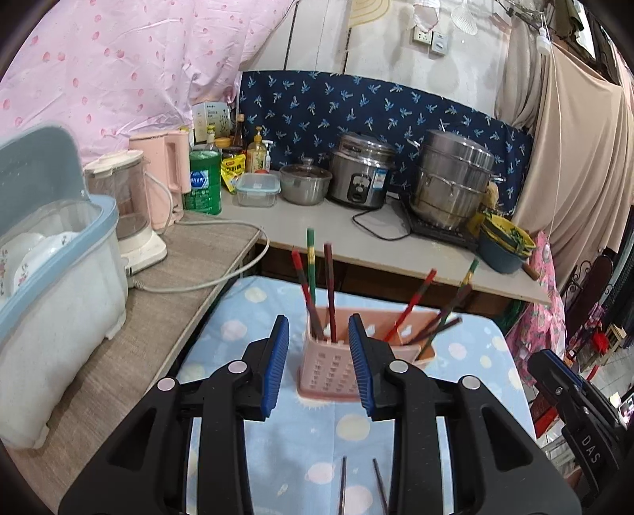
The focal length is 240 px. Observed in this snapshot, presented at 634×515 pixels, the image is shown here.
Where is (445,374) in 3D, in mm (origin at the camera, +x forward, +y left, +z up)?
(378, -242, -224)

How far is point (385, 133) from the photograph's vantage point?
94.5cm

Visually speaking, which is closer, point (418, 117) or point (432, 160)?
point (432, 160)

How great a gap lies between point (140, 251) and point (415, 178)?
84.5 cm

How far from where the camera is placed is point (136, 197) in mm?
404

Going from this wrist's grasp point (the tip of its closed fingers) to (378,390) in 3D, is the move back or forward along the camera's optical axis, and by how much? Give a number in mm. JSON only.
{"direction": "back", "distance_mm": 61}

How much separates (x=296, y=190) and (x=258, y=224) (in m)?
0.209

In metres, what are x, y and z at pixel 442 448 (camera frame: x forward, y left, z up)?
(0.253, -0.195, -0.298)

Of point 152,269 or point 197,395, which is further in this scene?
point 152,269

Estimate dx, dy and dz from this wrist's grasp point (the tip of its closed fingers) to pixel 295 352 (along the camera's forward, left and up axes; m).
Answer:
(0.266, 0.038, -0.130)

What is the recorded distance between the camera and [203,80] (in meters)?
0.675

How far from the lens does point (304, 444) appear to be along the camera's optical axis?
26.2cm

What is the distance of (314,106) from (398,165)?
474 millimetres

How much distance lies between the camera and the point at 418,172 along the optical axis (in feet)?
2.481

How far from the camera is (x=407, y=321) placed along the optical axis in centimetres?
32.5

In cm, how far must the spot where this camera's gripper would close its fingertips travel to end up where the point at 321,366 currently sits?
18.0

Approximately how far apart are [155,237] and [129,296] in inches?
6.47

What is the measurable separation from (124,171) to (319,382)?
1.616 feet

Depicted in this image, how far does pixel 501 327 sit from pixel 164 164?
1.322 metres

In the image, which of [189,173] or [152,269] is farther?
[189,173]

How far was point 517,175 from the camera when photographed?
0.814 m

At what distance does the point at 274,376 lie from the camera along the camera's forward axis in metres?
0.082

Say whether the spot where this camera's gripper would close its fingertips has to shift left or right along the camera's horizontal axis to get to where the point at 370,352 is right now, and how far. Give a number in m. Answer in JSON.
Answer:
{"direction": "right", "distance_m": 0.021}

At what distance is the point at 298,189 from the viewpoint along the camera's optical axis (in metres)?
0.807

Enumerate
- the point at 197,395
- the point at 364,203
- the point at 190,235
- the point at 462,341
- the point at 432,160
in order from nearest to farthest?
1. the point at 197,395
2. the point at 462,341
3. the point at 190,235
4. the point at 432,160
5. the point at 364,203

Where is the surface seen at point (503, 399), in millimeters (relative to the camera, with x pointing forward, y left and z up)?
(316, -371, -285)

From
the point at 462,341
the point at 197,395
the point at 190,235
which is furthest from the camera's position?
the point at 190,235
